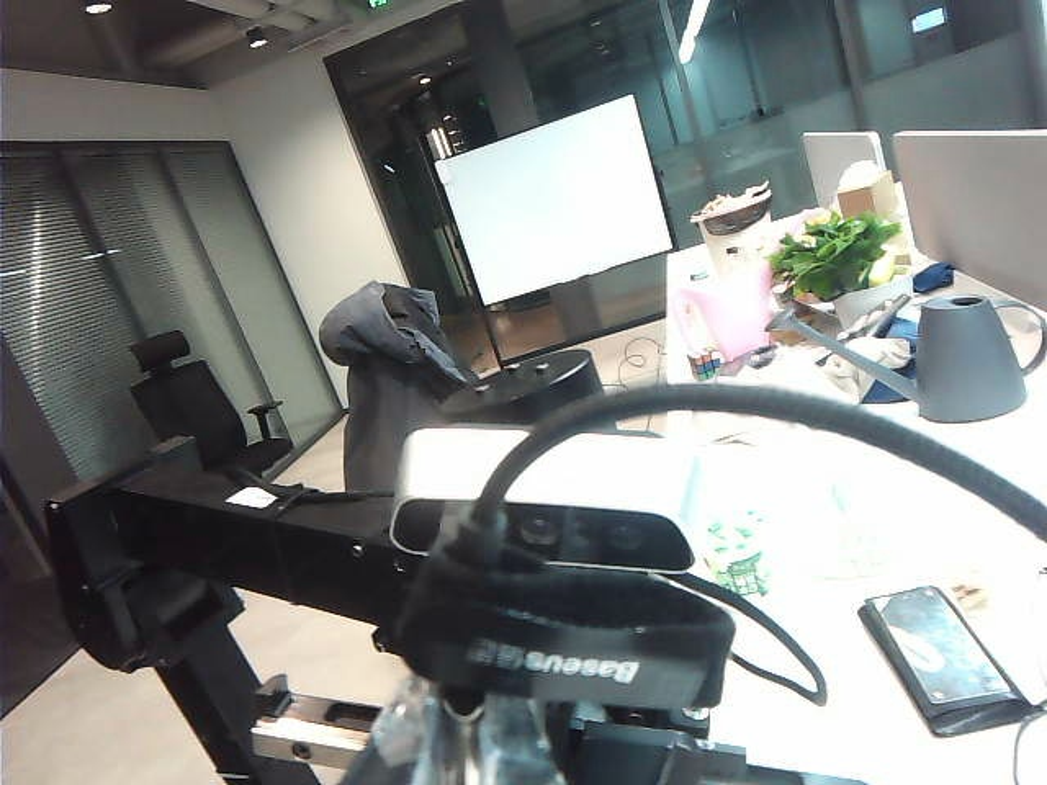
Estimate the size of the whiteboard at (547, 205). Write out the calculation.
Physical span ≈ 117.3 cm
Edge pixels: (461, 235), (651, 171)
Span in pixels = √((651 - 461)² + (235 - 171)²) = 200 px
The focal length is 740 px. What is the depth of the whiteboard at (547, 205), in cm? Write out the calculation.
Depth = focal length · physical span / span in pixels = 740 · 117.3 / 200 = 434.0 cm
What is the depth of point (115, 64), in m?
4.575
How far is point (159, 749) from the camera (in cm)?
235.1
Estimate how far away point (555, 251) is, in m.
4.456
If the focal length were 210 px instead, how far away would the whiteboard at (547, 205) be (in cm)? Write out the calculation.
Depth = focal length · physical span / span in pixels = 210 · 117.3 / 200 = 123.2 cm
